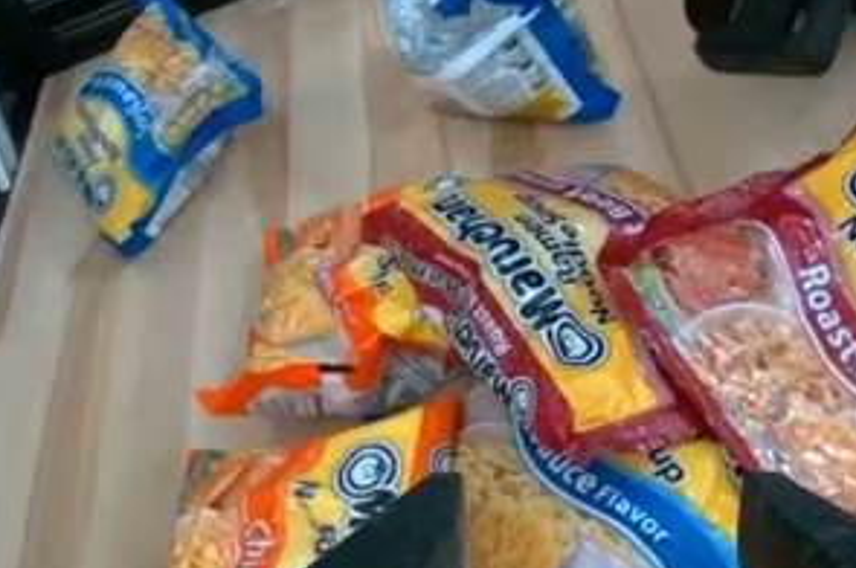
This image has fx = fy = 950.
Query: Because of the blue-yellow packet located at x=169, y=94, which side of the frame is the safe lane, left or right?
Result: right
Query: If an object sitting exactly at the photo's centre swapped places with the blue-yellow packet located at x=169, y=94, which way would that object move, left or right?
Result: left
